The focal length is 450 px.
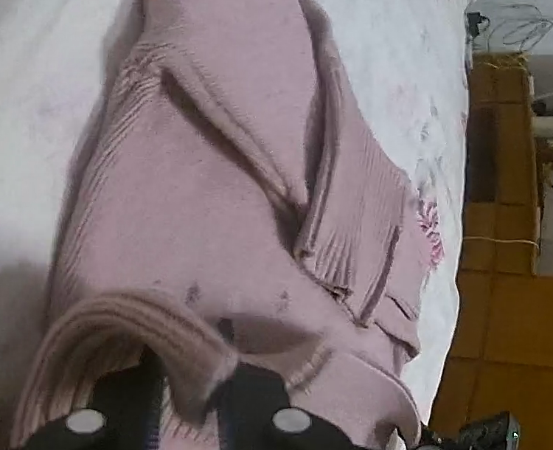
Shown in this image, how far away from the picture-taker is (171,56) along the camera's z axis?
0.166m

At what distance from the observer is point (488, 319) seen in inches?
69.98

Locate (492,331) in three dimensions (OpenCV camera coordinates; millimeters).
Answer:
(940, 440, 1746)

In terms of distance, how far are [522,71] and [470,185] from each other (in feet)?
2.504

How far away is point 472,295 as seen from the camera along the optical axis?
186.0 centimetres

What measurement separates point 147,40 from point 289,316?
18.7 cm

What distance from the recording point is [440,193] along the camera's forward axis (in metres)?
0.661

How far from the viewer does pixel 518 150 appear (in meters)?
2.011

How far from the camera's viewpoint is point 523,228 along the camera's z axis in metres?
1.870

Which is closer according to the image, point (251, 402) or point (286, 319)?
point (251, 402)

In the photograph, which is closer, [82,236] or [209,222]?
[82,236]

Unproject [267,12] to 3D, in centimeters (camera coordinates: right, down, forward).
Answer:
(-0.1, -11.4, 22.7)

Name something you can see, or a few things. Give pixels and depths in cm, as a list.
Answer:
- pink knitted sweater (223, 156): 22.0 cm

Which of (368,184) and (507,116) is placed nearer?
(368,184)

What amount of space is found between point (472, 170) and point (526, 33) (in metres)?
0.832

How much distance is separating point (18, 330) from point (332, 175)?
0.213m

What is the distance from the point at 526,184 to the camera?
193.9cm

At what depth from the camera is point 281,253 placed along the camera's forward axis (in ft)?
0.891
